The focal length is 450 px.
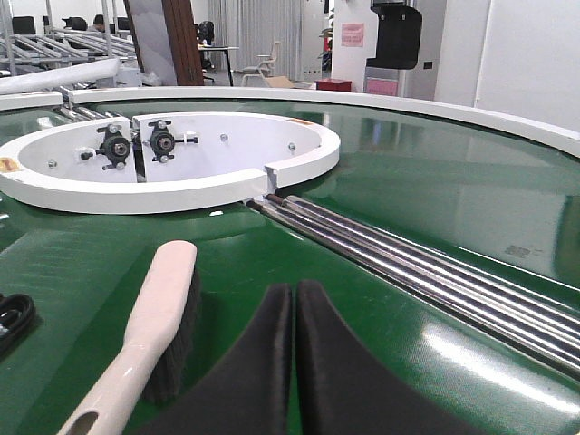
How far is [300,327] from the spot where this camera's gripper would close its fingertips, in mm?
21

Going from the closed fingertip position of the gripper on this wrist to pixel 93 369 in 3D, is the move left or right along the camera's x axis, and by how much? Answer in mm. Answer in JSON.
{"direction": "left", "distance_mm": 153}

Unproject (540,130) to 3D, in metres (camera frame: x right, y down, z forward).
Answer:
(0.587, -0.173, 1.066)

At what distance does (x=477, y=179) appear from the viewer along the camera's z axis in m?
0.801

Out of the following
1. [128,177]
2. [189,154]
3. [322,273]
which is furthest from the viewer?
[189,154]

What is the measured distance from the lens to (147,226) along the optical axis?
0.591 metres

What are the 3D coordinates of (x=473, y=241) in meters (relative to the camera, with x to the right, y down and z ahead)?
(0.232, 0.048, 0.573)

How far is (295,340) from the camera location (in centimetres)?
10.9

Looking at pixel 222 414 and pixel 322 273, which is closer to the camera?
pixel 222 414

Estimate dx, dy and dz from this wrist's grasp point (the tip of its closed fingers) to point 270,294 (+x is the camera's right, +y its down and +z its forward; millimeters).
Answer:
(-6, -4, 8)

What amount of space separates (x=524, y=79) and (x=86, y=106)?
9.727 feet

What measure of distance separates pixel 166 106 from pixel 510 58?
2.744 meters

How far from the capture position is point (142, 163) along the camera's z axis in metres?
1.111

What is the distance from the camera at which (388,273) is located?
19.31 inches

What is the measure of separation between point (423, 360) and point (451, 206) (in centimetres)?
37.2

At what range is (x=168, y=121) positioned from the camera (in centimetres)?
112.2

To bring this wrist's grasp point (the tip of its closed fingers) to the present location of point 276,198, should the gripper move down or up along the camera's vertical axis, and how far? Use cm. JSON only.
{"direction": "up", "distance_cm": 3.9}

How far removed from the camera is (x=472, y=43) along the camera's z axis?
340.3cm

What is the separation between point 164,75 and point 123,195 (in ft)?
5.655

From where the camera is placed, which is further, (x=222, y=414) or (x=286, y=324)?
(x=286, y=324)

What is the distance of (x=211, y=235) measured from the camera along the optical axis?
1.880 feet

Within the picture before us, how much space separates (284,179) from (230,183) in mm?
103

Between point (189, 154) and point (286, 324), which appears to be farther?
point (189, 154)

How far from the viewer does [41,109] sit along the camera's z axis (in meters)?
1.389

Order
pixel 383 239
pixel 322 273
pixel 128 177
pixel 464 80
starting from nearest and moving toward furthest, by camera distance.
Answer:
1. pixel 322 273
2. pixel 383 239
3. pixel 128 177
4. pixel 464 80

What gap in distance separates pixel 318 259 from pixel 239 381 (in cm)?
44.8

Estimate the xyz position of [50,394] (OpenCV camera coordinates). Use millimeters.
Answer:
(-173, 138, 325)
